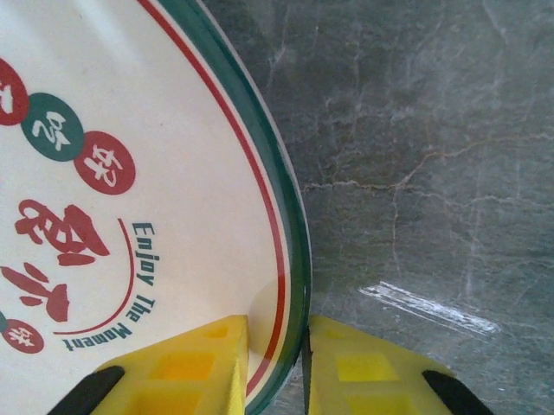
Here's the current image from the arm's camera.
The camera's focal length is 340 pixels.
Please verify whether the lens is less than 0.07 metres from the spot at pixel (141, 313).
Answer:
no
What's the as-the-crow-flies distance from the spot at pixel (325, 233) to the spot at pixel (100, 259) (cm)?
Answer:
6.3 centimetres
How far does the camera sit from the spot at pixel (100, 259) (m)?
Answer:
0.096 metres
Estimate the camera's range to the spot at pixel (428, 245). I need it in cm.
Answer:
8.5 centimetres
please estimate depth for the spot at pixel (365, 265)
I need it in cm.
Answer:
9.1 centimetres
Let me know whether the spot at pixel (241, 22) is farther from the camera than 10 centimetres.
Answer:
no
